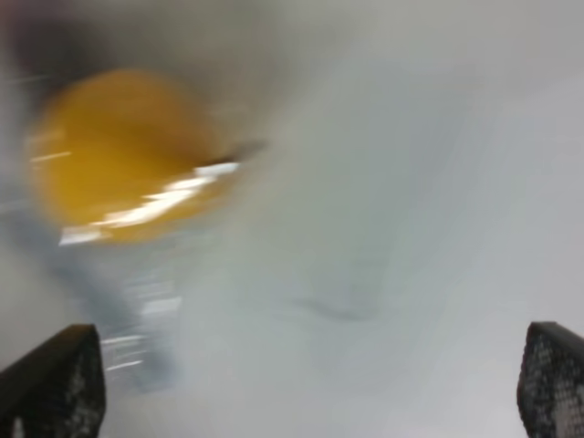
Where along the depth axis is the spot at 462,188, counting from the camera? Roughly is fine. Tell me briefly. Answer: Roughly 8 inches.
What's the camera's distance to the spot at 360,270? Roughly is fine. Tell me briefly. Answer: Roughly 10 inches from the viewpoint.
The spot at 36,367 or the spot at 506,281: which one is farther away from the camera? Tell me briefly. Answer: The spot at 506,281 is the farther one.
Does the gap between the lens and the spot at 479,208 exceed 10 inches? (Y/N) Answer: N
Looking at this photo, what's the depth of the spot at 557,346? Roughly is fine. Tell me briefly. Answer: That's 4 inches.
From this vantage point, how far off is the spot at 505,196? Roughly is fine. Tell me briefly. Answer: 8 inches from the camera.
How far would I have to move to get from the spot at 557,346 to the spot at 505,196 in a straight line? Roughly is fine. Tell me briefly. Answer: About 4 inches apart.
